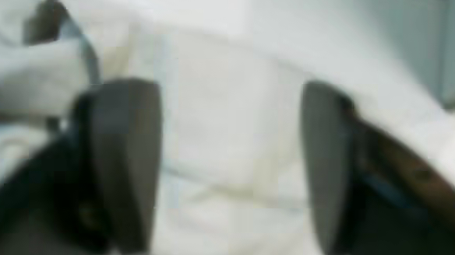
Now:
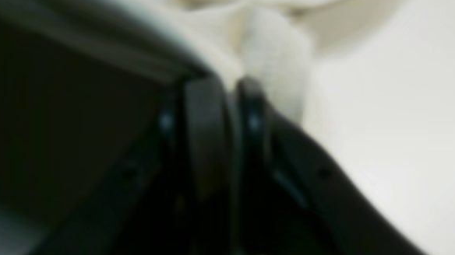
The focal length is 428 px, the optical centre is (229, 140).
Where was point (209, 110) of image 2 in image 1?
moved
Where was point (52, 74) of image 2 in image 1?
out of view
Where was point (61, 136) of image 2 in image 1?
out of view
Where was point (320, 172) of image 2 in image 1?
on the gripper
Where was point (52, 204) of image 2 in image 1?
out of view
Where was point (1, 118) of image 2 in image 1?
out of view
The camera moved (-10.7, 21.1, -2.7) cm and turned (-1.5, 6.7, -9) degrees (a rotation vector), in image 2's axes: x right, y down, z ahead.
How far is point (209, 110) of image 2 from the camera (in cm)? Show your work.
Match in image 1: it moved, so can't triangulate
Depth ≈ 9.5 cm
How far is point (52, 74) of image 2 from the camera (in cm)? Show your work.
Match in image 1: out of view, so can't triangulate
Depth ≈ 21.2 cm
